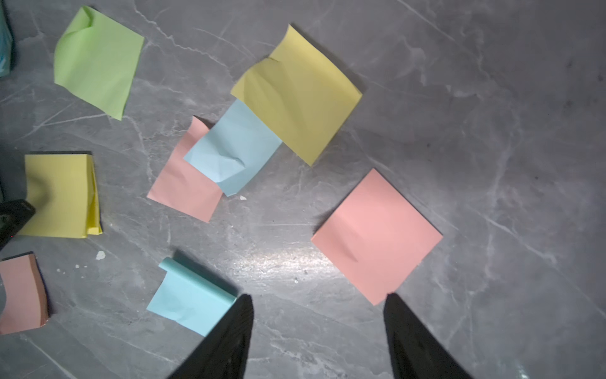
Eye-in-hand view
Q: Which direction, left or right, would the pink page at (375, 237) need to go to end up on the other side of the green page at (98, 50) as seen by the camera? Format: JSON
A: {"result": "left"}
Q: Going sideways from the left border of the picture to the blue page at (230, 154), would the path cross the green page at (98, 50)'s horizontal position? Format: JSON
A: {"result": "yes"}
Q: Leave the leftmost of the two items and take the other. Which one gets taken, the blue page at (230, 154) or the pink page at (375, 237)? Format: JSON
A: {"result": "the pink page"}
